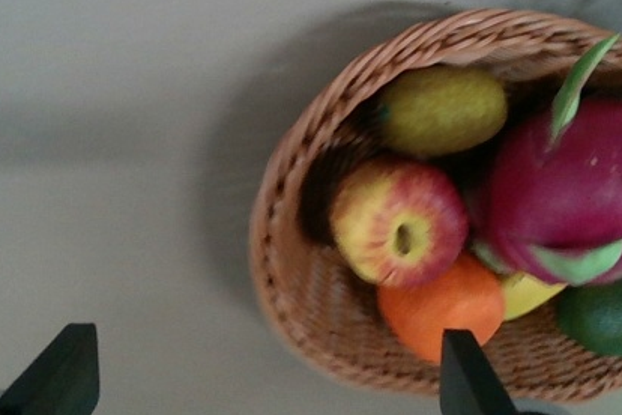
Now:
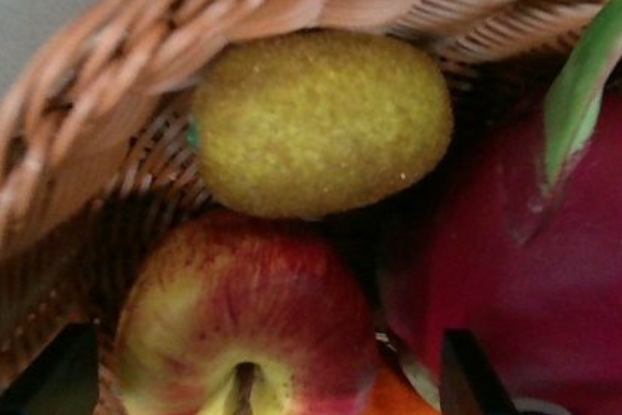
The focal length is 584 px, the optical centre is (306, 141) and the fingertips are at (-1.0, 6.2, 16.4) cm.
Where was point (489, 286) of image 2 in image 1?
[523, 185]
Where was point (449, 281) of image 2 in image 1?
[504, 186]
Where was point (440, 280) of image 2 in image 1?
[499, 186]
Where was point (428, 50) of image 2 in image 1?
[491, 73]
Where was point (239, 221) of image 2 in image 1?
[401, 156]
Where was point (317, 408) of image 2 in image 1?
[439, 245]
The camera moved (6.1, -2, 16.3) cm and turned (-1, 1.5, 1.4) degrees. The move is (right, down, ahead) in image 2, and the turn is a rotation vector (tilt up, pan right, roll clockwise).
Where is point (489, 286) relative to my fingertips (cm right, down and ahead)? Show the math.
In image 1: (523, 185)
Lens distortion: small
With the camera's turn undone = (523, 185) rotated by (1, -1.5, -1.4) degrees = (506, 169)
Shift in y = 169 - 286 = -117 px
Pixels from centre = 169 - 141 = 28 px
Depth = (focal length * move down - pixels from centre * move ahead) / shift = (584 * (-2) - 28 * 16.3) / (-117) = (-1168 - 456.4) / (-117) = -1624.4 / (-117) = 13.9 cm
Right of the camera = (x - centre x) * depth / focal length = (489 - 306) * 13.9 / 584 = 4.4 cm
Down from the camera = (y - centre y) * depth / focal length = (286 - 141) * 13.9 / 584 = 3.5 cm
Offset = (right, down, depth) - fingertips = (4.4, 3.5, 13.9) - (-1.0, 6.2, 16.4) = (5.4, -2.7, -2.5) cm
Between the fingers? no
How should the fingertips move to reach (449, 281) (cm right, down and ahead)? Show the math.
In image 1: (504, 186)
Lens distortion: small
With the camera's turn undone = (504, 186) rotated by (1, -1.5, -1.4) degrees = (488, 171)
Shift in y = 171 - 281 = -110 px
Pixels from centre = 171 - 141 = 30 px
Depth = (focal length * move down - pixels from centre * move ahead) / shift = (584 * (-2) - 30 * 16.3) / (-110) = (-1168 - 489) / (-110) = -1657 / (-110) = 15.1 cm
Right of the camera = (x - centre x) * depth / focal length = (449 - 306) * 15.1 / 584 = 3.7 cm
Down from the camera = (y - centre y) * depth / focal length = (281 - 141) * 15.1 / 584 = 3.6 cm
Offset = (right, down, depth) - fingertips = (3.7, 3.6, 15.1) - (-1.0, 6.2, 16.4) = (4.7, -2.6, -1.3) cm
Between the fingers? no
